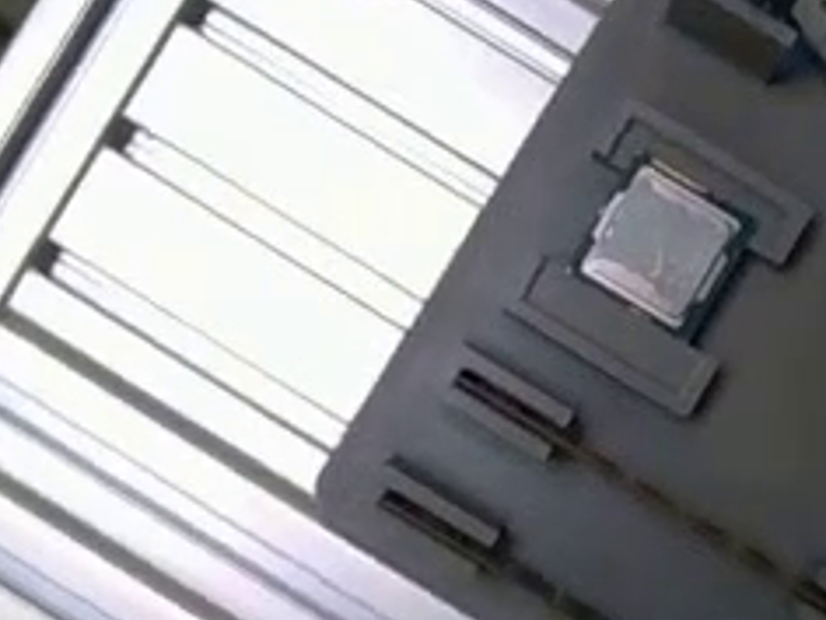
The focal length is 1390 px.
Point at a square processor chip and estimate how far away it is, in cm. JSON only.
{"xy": [663, 239], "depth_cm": 35.8}
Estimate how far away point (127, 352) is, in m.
0.38
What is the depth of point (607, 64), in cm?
36.8
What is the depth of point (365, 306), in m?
0.38
